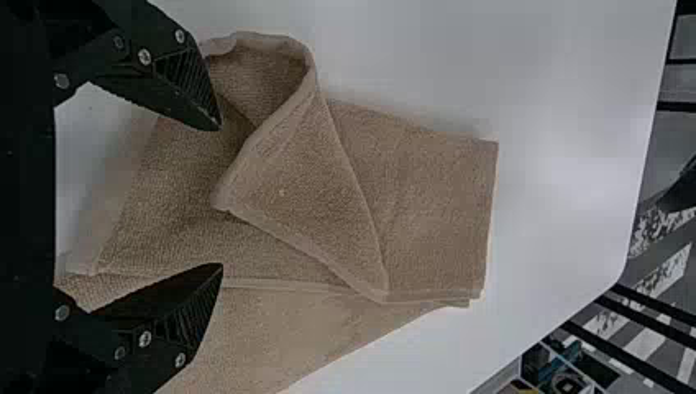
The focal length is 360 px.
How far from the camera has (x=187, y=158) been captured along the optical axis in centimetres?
22.4

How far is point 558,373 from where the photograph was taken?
7.325 feet

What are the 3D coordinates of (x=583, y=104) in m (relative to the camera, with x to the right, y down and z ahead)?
(0.288, -0.114, 0.442)

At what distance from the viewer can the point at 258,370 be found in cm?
29.3

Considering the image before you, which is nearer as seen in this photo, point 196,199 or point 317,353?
point 196,199

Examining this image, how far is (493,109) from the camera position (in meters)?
0.362

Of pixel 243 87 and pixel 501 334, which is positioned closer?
pixel 243 87

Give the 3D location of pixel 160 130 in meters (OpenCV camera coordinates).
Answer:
(-0.116, -0.039, 0.213)

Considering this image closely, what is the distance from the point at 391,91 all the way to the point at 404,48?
0.035 meters

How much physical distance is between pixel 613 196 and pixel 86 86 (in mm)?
661

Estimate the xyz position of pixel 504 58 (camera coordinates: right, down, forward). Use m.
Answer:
(0.150, -0.136, 0.350)

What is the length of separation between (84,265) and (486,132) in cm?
35.1

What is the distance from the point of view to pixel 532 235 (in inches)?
18.30

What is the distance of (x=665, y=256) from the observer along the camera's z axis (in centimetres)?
323.0

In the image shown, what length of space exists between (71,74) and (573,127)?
0.498 metres

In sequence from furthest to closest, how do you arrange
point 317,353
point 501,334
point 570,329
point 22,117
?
point 570,329, point 501,334, point 317,353, point 22,117

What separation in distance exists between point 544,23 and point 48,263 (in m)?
0.435

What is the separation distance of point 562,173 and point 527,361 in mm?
2324

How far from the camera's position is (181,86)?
0.148 meters

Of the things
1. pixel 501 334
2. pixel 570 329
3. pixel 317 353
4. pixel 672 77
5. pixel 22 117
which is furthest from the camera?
pixel 672 77

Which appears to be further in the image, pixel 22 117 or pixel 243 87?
pixel 243 87

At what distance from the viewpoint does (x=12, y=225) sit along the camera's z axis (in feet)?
0.288

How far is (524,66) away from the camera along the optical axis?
367mm
